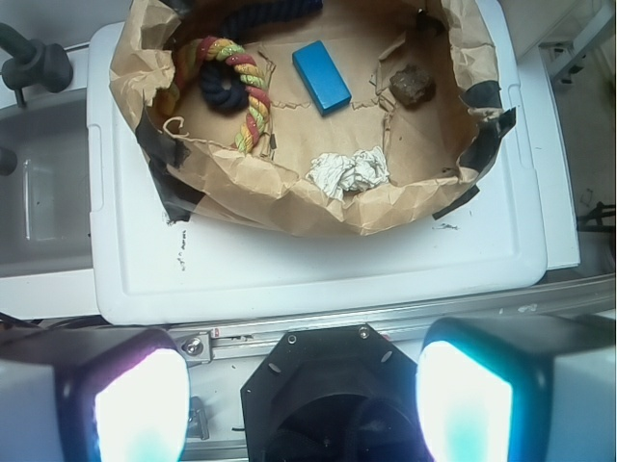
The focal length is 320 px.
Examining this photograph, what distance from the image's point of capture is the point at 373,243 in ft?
1.04

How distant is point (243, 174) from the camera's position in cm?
19.3

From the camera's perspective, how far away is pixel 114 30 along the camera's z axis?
0.33 metres

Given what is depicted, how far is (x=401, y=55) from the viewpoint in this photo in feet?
0.96

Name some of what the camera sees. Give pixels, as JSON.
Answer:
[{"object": "block", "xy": [320, 75]}]

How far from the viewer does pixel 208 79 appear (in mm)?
280

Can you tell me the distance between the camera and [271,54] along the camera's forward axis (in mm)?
302

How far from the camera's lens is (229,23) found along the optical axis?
28.0cm
